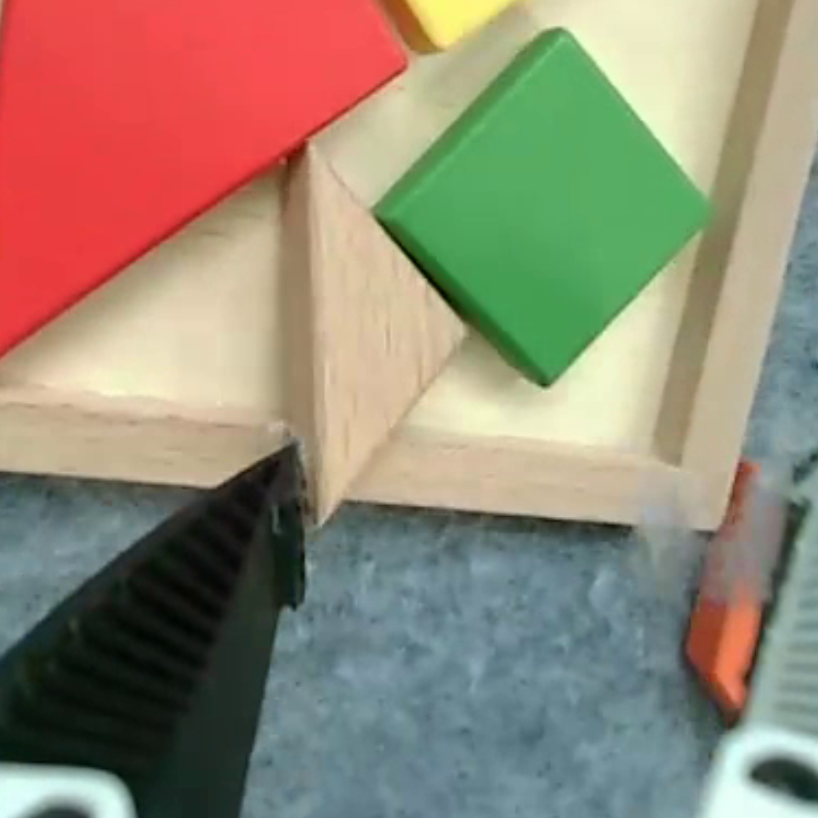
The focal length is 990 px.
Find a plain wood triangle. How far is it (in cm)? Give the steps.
Location: (358, 334)
Edge pixels: (281, 331), (463, 331)
Size in the image = 463 - 281 = 182 px
True size ≈ 2.5 cm
Distance from the camera = focal length · true size / size in the image = 990 · 2.5 / 182 = 13.6 cm
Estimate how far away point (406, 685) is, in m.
0.15
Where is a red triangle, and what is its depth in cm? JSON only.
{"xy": [150, 49], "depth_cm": 11.9}
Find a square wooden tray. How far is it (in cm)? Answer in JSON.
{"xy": [779, 224], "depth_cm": 14.6}
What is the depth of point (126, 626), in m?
0.10
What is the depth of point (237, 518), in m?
0.12
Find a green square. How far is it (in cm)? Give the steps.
Location: (544, 205)
Edge pixels: (452, 305), (635, 115)
Size in the image = √((635 - 452)² + (305 - 115)²) = 264 px
True size ≈ 3.6 cm
Distance from the camera = focal length · true size / size in the image = 990 · 3.6 / 264 = 13.5 cm
